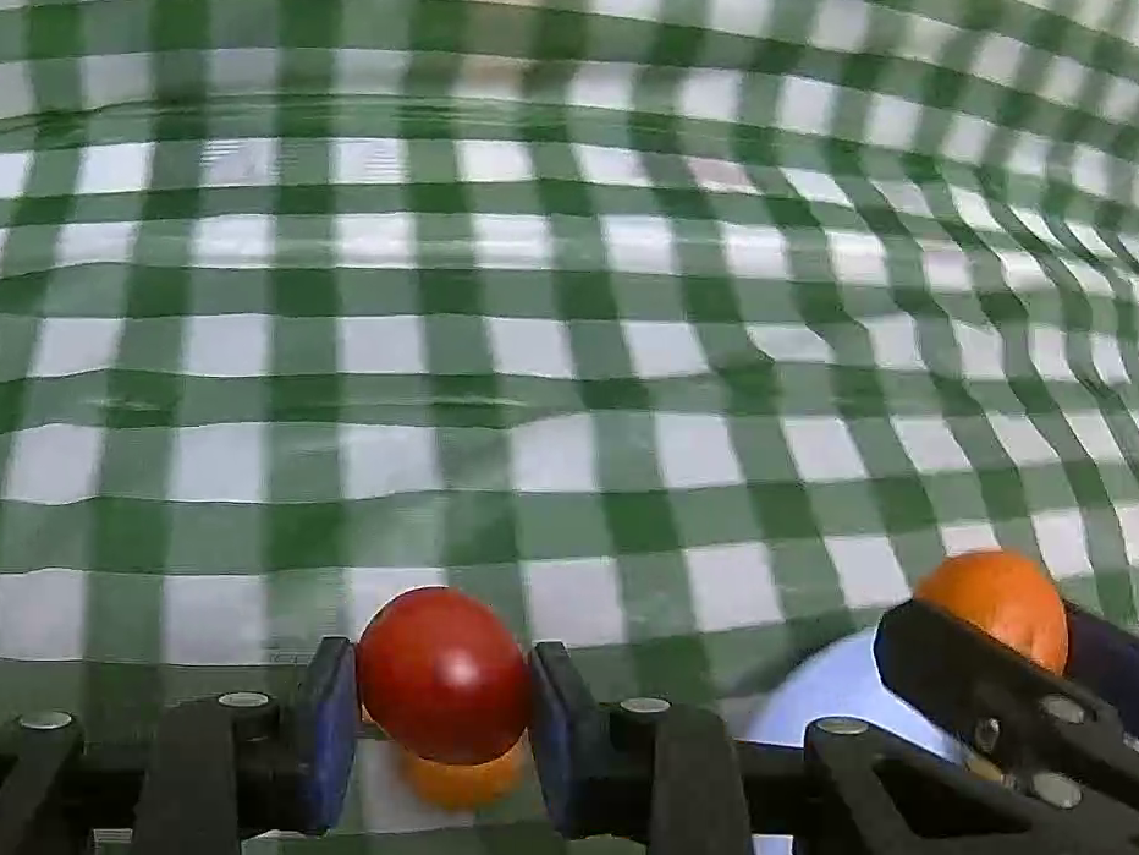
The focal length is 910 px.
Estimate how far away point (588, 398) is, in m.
0.357
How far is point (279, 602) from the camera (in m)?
0.290
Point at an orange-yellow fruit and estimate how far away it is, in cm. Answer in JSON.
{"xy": [992, 588], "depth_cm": 14.6}
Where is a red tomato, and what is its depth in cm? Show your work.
Pixel: (443, 672)
Endpoints: (379, 611), (512, 745)
Size in pixels = sqrt((512 - 379)^2 + (745 - 611)^2) = 189 px
True size ≈ 3.1 cm
Depth = focal length * true size / size in pixels = 910 * 3.1 / 189 = 14.9 cm
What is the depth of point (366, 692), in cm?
14.3
